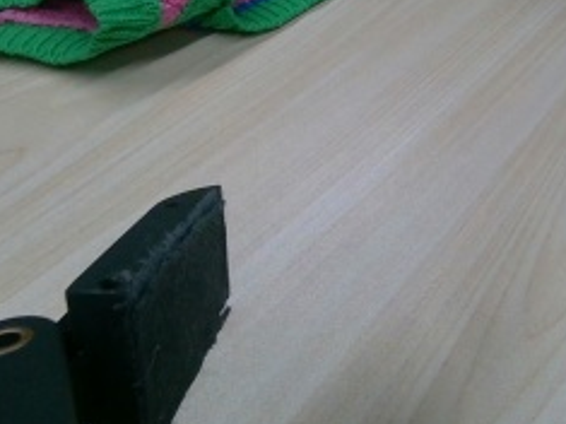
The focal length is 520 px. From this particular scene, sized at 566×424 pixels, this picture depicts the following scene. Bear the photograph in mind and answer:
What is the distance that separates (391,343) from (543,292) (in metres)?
0.052

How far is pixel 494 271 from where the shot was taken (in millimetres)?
160

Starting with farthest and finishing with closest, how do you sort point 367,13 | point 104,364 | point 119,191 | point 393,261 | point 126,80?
point 367,13 → point 126,80 → point 119,191 → point 393,261 → point 104,364

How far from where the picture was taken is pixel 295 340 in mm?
151

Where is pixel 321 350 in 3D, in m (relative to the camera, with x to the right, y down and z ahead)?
(0.011, 0.039, 0.149)

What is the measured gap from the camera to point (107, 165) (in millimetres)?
192

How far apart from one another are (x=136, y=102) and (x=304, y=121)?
65mm

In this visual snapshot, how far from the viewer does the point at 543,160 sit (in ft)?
0.611

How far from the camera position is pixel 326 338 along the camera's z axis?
0.150m

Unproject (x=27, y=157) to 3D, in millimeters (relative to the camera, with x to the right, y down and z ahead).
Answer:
(-86, -19, 195)

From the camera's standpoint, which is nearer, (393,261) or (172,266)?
(172,266)

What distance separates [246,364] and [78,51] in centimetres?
14.4

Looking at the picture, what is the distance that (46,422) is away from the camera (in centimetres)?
5.5

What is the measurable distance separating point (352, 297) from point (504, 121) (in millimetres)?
101

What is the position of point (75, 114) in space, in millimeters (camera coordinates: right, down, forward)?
(-75, -36, 207)

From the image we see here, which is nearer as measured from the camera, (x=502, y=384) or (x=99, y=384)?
(x=99, y=384)

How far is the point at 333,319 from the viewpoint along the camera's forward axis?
154 mm

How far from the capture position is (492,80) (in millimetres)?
214

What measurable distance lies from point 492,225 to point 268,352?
85 mm

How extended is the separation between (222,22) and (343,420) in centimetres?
16.9

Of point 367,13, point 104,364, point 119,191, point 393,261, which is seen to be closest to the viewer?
point 104,364

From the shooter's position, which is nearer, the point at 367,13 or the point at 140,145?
the point at 140,145

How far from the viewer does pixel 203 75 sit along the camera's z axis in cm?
21.9
